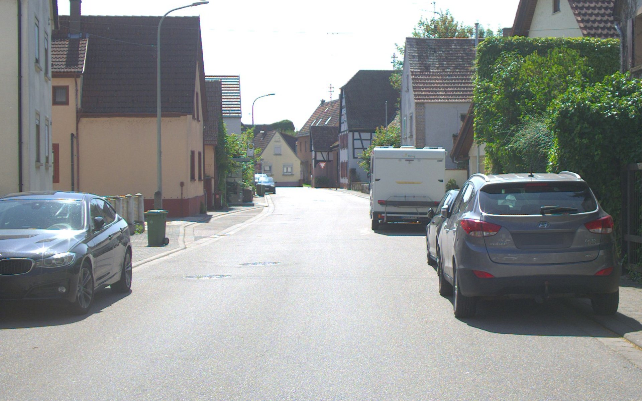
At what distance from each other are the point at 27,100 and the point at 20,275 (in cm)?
1715

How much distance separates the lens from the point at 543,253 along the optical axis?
12.3 meters

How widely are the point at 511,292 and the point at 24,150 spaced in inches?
791

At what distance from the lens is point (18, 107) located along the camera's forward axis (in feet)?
97.4

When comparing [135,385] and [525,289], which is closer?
[135,385]

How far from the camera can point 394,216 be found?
117 feet

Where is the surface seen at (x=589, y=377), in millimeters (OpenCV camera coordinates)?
(2182, 1449, 9229)

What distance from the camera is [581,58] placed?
2707cm

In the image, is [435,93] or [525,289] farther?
[435,93]

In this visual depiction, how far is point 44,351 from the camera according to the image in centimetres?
1106

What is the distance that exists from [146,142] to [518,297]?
38.2m

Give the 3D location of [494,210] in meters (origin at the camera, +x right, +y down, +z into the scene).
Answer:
(1.91, 0.15, 12.51)

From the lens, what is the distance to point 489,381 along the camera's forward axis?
9054 mm

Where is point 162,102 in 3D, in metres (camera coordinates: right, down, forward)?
(-6.76, -4.02, 49.33)

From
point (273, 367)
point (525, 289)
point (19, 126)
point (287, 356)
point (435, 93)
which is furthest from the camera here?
point (435, 93)

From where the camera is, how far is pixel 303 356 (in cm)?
1048

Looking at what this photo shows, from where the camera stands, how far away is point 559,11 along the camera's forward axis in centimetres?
4009

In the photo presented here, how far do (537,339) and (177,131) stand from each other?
128ft

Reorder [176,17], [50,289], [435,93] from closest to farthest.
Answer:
[50,289], [176,17], [435,93]

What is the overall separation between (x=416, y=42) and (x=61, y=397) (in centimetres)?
6191

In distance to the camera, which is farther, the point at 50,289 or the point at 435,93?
the point at 435,93

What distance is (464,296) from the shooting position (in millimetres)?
13151

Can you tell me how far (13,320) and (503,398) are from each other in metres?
7.55
